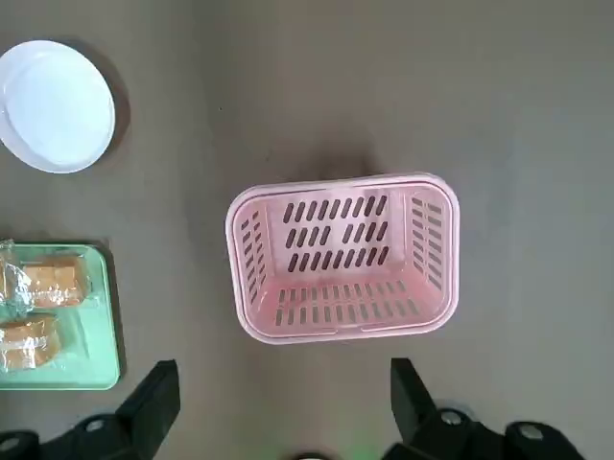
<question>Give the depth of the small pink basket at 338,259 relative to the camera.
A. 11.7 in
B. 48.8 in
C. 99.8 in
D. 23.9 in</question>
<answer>D</answer>
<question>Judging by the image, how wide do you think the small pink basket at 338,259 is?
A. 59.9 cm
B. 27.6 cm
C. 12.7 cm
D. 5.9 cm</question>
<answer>B</answer>
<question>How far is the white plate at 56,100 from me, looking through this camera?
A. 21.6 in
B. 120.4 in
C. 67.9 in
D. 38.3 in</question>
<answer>A</answer>
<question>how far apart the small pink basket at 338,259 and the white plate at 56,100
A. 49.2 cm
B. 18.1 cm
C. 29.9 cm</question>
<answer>A</answer>
